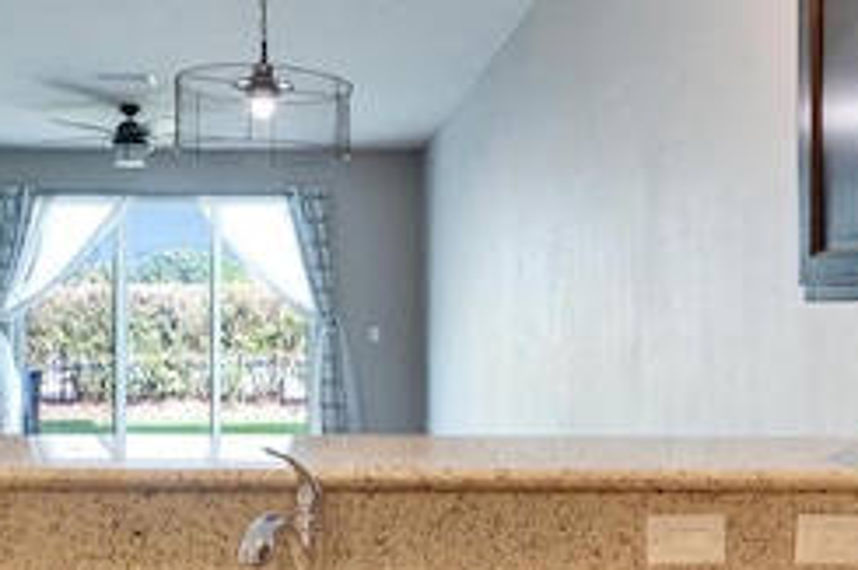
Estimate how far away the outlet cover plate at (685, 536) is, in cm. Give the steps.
Edges: (644, 540), (726, 539)
Actual size ≈ 11.2 cm
Size in pixels = √((726 - 644)² + (540 - 539)²) = 82 px
Focal length ≈ 1060 px
Distance from the camera = focal length · actual size / size in pixels = 1060 · 11.2 / 82 = 144.8 cm
